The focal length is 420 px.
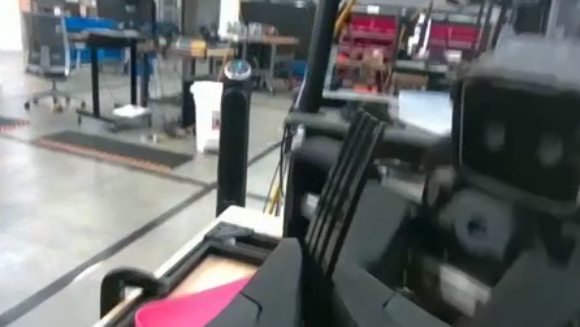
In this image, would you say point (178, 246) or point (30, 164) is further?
point (30, 164)

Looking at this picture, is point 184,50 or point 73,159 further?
point 184,50

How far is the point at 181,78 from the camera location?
4848 mm

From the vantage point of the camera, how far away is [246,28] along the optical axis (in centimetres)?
513.6

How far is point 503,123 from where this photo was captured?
0.483 ft

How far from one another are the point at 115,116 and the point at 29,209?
6.331ft

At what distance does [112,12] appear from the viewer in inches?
156.59

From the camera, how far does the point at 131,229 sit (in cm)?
240.8

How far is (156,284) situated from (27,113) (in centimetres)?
479.1

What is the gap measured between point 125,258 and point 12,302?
54.8cm

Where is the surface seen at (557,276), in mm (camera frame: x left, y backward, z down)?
(-76, -122, 32)

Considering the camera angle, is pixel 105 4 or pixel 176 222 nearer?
pixel 176 222

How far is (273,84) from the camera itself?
5522mm

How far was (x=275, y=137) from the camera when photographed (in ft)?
14.265

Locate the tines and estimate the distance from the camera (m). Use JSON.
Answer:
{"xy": [327, 244], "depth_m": 0.089}

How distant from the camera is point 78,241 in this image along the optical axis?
2214 mm

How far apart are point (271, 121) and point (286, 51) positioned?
1.108 meters

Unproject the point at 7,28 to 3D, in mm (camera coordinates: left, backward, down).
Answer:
(3421, -4940, -1637)
